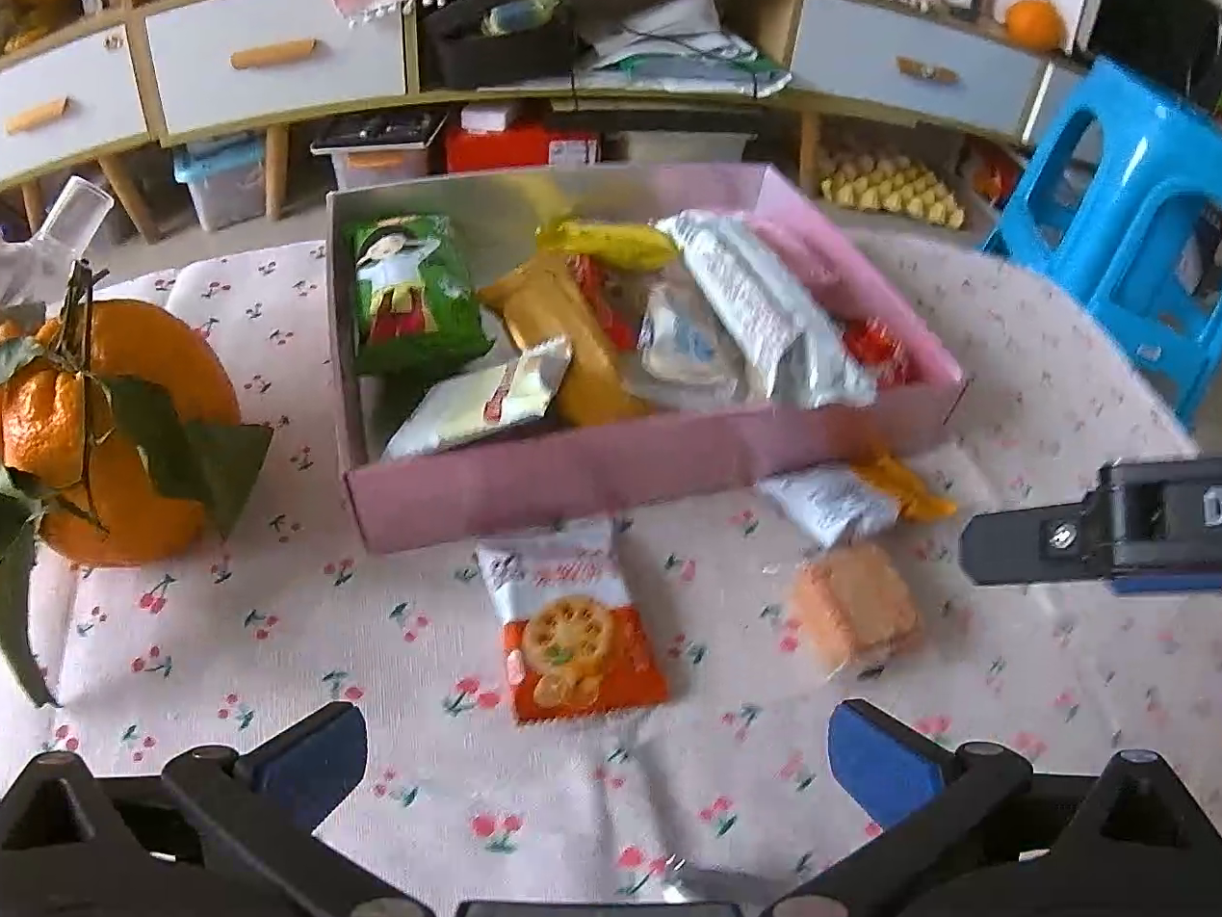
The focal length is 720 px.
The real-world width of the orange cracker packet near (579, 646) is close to 0.044 metres.
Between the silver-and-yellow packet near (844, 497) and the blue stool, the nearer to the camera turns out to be the silver-and-yellow packet.
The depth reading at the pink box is 0.247 metres.
